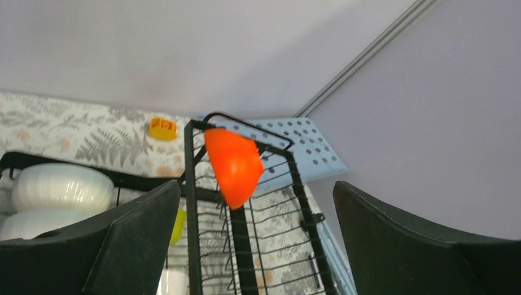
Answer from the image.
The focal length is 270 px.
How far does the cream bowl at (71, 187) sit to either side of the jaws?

0.247 m to the left.

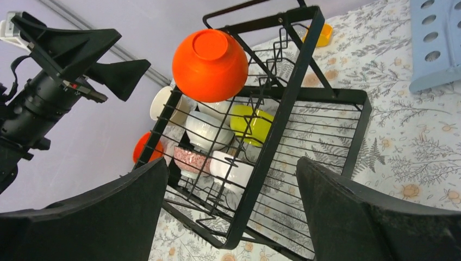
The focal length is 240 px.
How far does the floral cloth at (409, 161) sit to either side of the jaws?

0.266 m to the right.

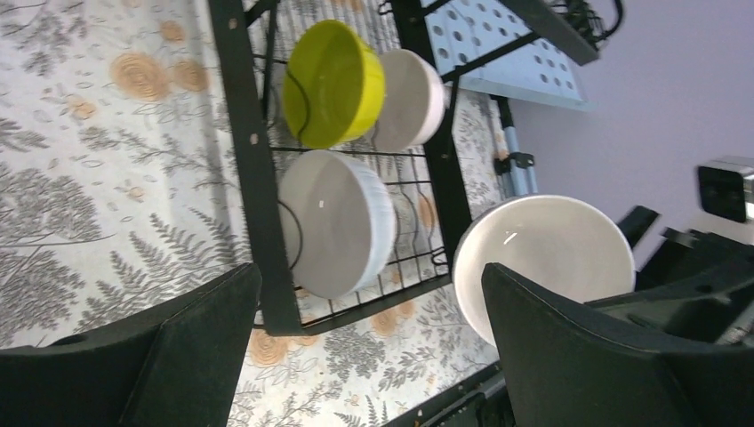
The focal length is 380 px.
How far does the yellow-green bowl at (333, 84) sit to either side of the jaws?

0.042 m to the left.

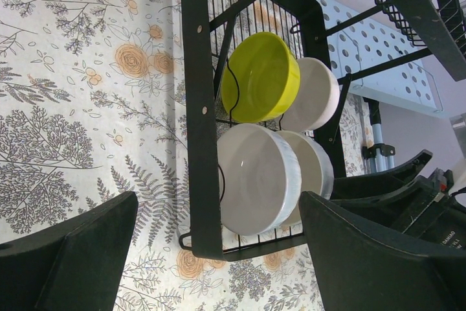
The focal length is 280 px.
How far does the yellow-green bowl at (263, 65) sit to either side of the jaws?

0.054 m to the right.

